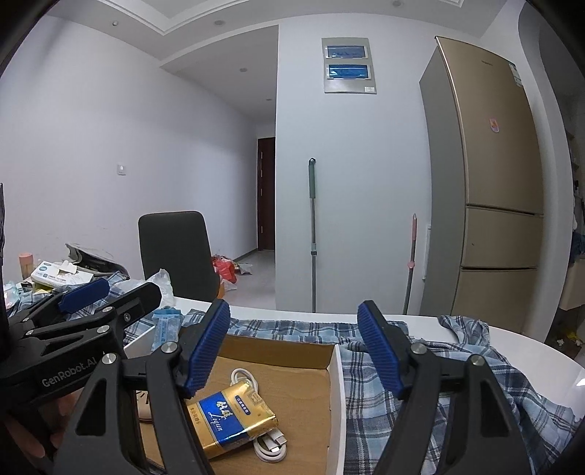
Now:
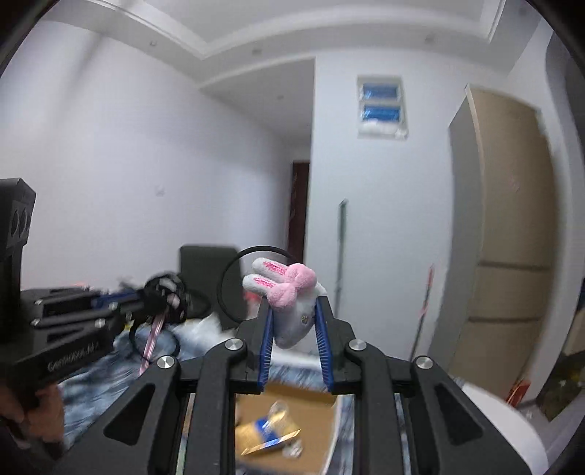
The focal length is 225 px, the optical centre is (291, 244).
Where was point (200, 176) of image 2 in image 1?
[163, 154]
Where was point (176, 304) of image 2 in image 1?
moved
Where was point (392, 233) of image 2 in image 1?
[366, 189]
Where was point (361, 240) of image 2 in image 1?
[334, 198]
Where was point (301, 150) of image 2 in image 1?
[267, 127]
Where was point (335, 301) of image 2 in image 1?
[312, 264]
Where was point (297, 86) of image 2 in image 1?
[261, 56]
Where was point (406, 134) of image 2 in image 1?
[375, 90]
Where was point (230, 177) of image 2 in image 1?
[194, 154]
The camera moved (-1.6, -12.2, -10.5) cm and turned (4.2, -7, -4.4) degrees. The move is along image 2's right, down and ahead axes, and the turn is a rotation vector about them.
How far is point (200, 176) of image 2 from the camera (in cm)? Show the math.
Same point in image 1: (163, 154)
Lens distortion: too large to triangulate
Depth ~ 211.4 cm
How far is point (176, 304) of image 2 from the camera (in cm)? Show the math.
Same point in image 1: it moved, so can't triangulate
Depth ~ 15.3 cm
